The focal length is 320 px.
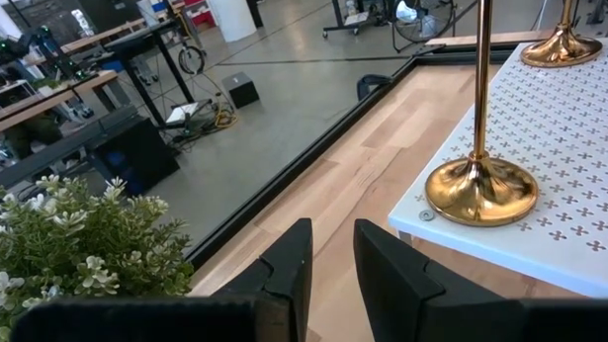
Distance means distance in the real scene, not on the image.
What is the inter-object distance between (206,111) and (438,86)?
311.5 cm

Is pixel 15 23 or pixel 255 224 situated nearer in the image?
pixel 255 224

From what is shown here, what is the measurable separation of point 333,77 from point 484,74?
3121mm

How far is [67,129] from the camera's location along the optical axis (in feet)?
8.393

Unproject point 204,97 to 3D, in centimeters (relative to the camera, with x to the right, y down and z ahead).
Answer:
(-115.8, -85.3, 372.1)

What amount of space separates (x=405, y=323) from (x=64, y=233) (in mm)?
263

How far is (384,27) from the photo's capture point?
3.960 m

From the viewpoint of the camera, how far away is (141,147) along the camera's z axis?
2487 mm

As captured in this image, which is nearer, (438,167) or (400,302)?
(400,302)

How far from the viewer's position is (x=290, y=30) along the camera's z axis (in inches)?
203.15

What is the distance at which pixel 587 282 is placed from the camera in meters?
0.156

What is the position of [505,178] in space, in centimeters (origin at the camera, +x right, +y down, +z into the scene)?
(12.9, 0.5, 20.4)

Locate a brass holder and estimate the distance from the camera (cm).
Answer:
(479, 188), 20.2 cm

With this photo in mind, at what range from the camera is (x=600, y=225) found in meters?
0.175

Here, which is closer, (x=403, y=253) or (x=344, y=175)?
(x=403, y=253)

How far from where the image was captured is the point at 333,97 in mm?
2811

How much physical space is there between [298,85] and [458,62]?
2.692 meters

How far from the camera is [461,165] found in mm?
223
